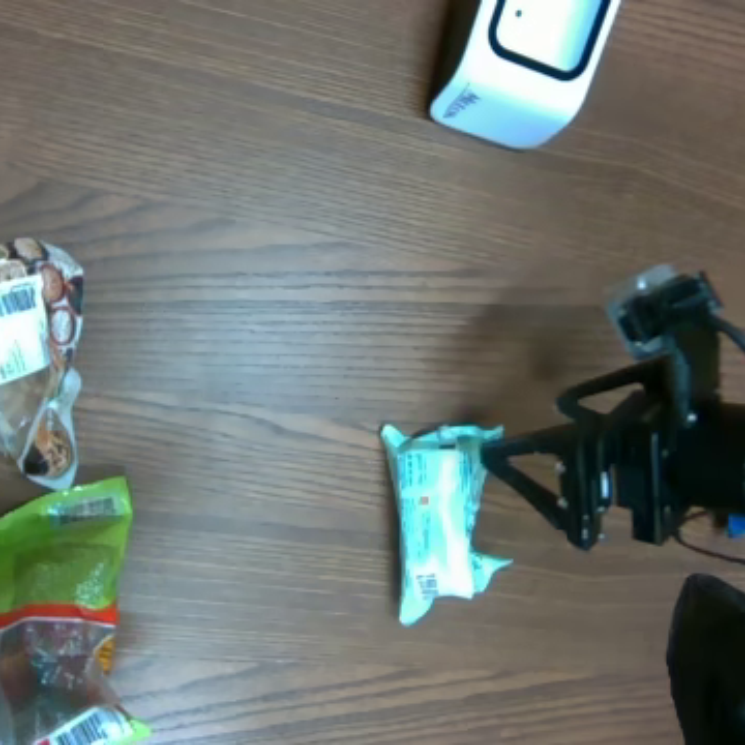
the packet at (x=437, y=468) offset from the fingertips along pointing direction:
308 mm
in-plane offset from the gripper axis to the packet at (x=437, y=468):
89 mm right, 184 mm down
